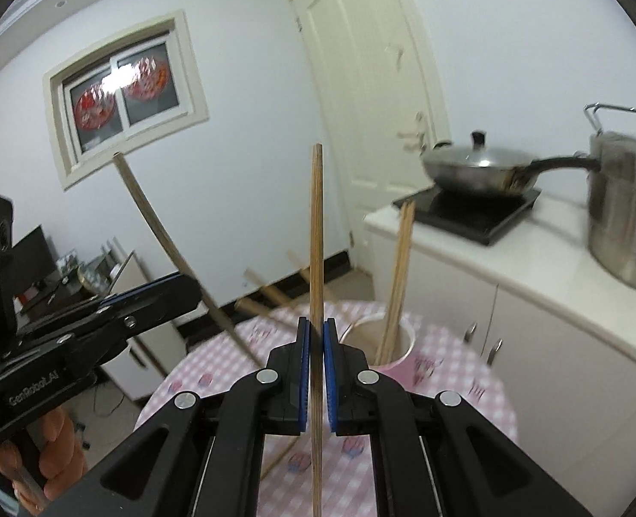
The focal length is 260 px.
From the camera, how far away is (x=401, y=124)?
3.313 feet

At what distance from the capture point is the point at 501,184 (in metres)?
0.43

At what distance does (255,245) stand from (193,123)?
2.897 ft

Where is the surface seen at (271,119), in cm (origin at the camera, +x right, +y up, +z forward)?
(-28.7, 85.8, 146.5)

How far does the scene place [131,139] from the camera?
1161 mm

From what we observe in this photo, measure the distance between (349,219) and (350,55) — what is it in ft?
3.52

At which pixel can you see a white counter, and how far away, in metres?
(529,272), 0.338 metres

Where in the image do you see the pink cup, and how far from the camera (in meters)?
(394, 354), 0.293 meters

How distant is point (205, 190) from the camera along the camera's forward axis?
1.45 meters

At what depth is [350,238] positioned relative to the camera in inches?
75.09

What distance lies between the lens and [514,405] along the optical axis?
368 millimetres

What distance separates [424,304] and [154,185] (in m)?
1.51

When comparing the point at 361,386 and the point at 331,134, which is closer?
the point at 361,386

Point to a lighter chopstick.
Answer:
(316,238)

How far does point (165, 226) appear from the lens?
1.41m

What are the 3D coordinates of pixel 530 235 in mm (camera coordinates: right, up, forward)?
(452, 49, 428)

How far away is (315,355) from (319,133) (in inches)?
68.33

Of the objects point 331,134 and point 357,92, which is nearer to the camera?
point 357,92

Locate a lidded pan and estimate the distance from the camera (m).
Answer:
(474,169), 0.440 m

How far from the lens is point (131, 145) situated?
1165 mm

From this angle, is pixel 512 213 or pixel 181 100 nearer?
pixel 512 213
